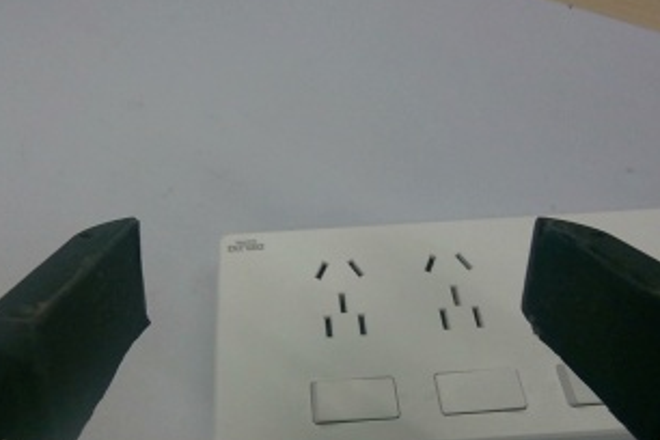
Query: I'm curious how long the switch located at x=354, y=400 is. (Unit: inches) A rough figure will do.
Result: ~1 inch
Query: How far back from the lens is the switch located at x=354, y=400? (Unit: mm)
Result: ~162 millimetres
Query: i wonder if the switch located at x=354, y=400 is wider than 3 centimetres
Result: no
